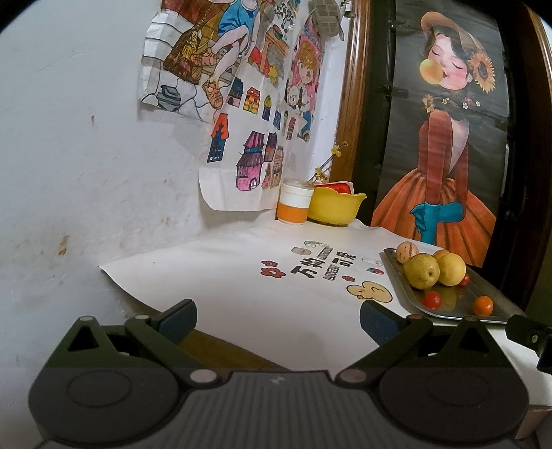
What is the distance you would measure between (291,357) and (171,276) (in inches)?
5.83

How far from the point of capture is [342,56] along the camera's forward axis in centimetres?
74.9

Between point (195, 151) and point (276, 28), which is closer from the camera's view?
point (195, 151)

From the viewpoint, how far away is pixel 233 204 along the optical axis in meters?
0.433

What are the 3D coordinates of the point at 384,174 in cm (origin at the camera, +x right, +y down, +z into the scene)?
(44.6, -27.4, 99.2)

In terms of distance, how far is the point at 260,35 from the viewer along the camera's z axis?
366mm

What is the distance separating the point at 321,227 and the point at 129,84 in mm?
560

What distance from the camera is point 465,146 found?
0.836 meters

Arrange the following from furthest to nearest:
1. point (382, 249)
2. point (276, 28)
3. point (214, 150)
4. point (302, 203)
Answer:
point (302, 203) > point (382, 249) > point (276, 28) > point (214, 150)

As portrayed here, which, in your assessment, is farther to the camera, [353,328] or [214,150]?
[214,150]

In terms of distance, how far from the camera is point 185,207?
1.118 ft

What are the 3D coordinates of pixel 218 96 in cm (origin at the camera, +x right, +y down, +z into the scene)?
(-8.9, -21.2, 33.1)

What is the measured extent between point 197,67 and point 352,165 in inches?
26.12

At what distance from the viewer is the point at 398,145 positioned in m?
0.944

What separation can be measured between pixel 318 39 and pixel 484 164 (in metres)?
0.864

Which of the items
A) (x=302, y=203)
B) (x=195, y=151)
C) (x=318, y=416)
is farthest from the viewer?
(x=302, y=203)

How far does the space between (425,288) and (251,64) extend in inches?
18.18

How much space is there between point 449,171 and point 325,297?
985mm

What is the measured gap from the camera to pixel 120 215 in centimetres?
24.1

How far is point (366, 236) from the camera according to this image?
0.667 m

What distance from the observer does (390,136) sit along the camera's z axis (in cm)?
94.6

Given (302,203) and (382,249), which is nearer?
(382,249)

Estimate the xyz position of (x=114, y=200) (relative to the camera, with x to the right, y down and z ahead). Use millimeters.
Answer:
(-174, -42, 229)
